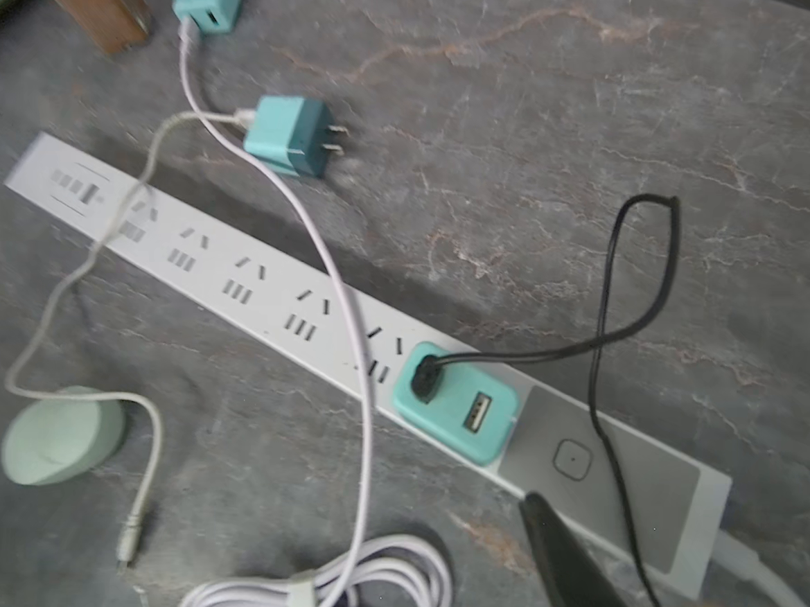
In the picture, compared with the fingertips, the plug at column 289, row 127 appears higher.
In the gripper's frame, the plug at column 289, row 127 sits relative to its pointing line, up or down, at 0.046 m up.
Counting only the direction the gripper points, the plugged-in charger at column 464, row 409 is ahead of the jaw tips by 0.074 m.
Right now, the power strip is 0.155 m from the gripper tips.
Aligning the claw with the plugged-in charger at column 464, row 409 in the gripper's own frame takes 0.029 m to the right and 0.032 m down.
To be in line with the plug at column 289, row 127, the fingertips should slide 0.050 m to the left.
